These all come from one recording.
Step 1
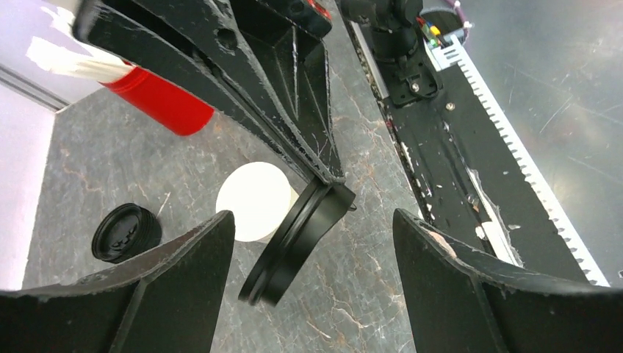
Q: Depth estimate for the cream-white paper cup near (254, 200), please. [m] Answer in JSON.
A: {"result_m": 0.338}
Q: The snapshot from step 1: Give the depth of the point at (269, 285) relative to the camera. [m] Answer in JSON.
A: {"result_m": 0.155}
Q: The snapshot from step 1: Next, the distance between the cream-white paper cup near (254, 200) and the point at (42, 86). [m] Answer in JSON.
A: {"result_m": 0.748}
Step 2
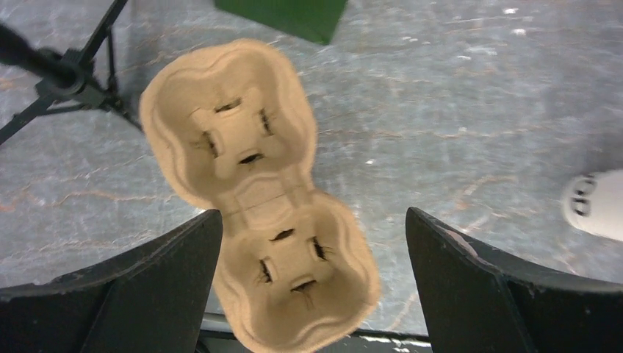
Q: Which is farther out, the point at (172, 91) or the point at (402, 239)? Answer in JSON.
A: {"result": "point at (402, 239)"}
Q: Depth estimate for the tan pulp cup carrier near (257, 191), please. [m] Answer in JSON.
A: {"result_m": 0.212}
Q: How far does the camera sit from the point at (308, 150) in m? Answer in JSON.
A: {"result_m": 0.215}
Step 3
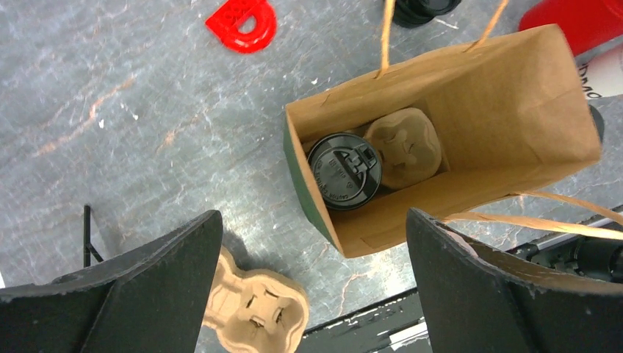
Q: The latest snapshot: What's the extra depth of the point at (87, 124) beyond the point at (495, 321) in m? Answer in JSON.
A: {"result_m": 0.377}
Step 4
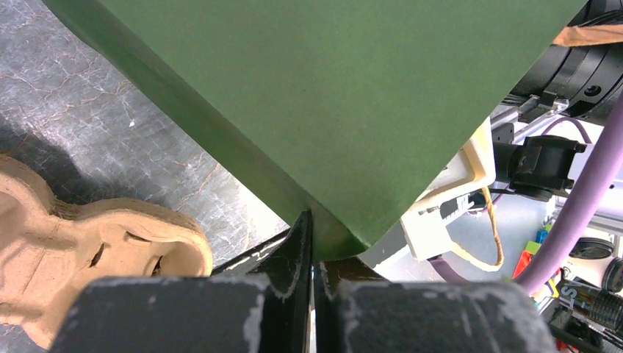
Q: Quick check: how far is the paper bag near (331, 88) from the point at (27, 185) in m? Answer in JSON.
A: {"result_m": 0.194}
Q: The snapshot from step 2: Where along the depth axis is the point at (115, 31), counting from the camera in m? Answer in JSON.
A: {"result_m": 0.273}
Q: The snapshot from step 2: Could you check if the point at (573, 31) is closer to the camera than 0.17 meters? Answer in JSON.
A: {"result": false}
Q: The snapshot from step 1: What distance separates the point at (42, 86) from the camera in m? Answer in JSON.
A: {"result_m": 0.742}
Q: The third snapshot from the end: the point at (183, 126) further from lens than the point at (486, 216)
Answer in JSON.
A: {"result": false}
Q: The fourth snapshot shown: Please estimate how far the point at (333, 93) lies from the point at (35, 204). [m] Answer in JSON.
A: {"result_m": 0.195}
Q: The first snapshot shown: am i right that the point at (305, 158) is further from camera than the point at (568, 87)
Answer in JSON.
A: {"result": false}
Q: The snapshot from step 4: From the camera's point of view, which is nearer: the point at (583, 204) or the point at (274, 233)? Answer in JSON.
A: {"result": "point at (583, 204)"}
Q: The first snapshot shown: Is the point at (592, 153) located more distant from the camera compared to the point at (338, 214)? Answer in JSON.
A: {"result": true}
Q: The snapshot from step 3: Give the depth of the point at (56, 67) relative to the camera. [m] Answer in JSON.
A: {"result_m": 0.450}
